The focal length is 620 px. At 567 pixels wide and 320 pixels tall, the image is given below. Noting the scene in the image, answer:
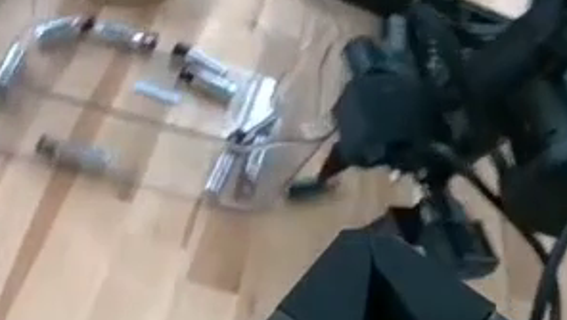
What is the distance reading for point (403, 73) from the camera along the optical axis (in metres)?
0.407

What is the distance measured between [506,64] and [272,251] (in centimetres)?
22.3

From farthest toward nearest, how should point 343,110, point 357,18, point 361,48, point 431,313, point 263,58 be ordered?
point 357,18
point 263,58
point 361,48
point 343,110
point 431,313

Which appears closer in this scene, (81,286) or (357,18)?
(81,286)

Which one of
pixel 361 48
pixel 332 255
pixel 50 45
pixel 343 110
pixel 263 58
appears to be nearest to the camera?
pixel 332 255

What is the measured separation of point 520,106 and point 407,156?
2.79 inches

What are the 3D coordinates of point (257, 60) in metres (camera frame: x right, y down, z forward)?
(-0.023, -0.093, 0.586)

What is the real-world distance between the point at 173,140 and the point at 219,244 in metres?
0.096

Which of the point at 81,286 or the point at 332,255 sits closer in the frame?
the point at 332,255

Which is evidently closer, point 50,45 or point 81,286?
point 81,286

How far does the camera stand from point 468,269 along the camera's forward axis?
0.366 m

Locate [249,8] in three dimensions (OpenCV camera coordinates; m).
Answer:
(-0.033, -0.152, 0.626)

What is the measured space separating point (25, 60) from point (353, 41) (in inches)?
10.20

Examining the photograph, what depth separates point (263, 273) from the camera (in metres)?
0.456

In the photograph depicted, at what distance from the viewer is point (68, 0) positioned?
54.9cm

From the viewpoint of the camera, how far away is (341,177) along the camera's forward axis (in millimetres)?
535

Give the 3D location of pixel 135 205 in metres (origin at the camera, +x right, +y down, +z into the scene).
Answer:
(-0.106, 0.033, 0.454)

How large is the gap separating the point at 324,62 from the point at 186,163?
0.198m

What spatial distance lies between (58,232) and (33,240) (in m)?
0.016

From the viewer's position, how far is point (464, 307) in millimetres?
74

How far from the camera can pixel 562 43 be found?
29.7 centimetres

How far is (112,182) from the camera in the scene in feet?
1.505

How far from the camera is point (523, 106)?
31.3 cm
